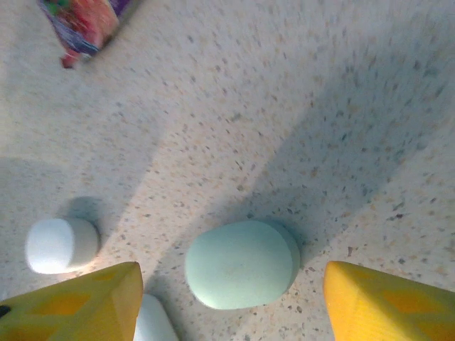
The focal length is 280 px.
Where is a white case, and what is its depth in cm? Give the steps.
Location: (60, 245)
Endpoints: (62, 219), (62, 273)
Span in pixels = 273 - 219 = 54 px
Physical span ≈ 3.8 cm
Distance = focal length × physical span / span in pixels = 280 × 3.8 / 54 = 19.7 cm
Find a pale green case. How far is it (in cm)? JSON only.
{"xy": [242, 263], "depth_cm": 13.2}
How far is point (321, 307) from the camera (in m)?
0.138
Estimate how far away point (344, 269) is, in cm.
8.1
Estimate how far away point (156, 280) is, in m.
0.186
